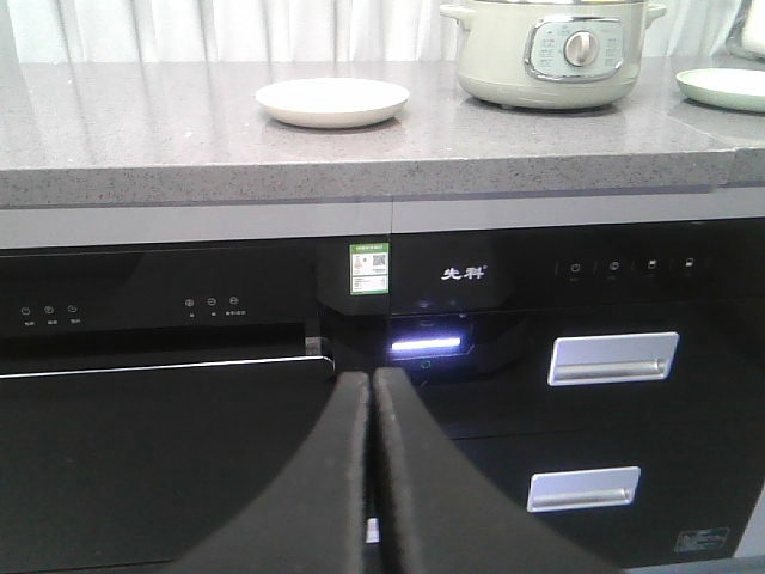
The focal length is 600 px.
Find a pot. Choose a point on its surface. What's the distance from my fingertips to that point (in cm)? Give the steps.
Where the fingertips would meet: at (370, 411), depth ~ 12.0 cm
Pot: at (554, 54), depth ~ 71.3 cm
Ahead = object depth - fingertip depth = 71.3 - 12.0 = 59.3 cm
Right of the fingertips ~ 22.0 cm
Down from the fingertips ~ -27.8 cm
Distance = sqrt(ahead**2 + right**2 + down**2) = sqrt(59.3**2 + 22.0**2 + (-27.8)**2) = 69.1 cm
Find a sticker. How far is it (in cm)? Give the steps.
Location: (371, 257)
Edges: (350, 269), (387, 269)
Size in pixels = 387 - 350 = 37 px
Actual size ~ 4.2 cm
Distance from the camera = focal length * actual size / size in pixels = 600 * 4.2 / 37 = 68.1 cm
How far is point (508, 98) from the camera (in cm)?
76.6
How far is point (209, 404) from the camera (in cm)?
72.9
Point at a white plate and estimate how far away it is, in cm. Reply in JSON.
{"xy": [367, 110], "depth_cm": 68.7}
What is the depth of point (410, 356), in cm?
73.8
